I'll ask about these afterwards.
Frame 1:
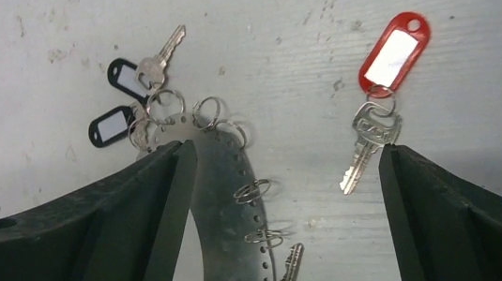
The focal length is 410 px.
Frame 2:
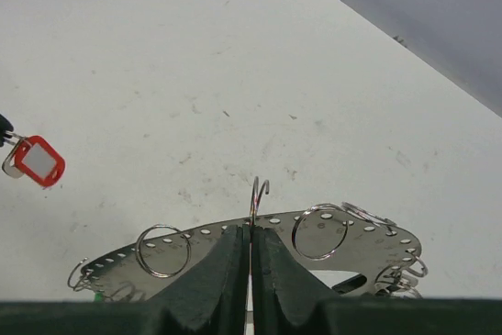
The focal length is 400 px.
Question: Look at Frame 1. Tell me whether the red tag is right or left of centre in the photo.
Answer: right

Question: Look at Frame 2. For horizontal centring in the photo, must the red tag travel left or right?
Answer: right

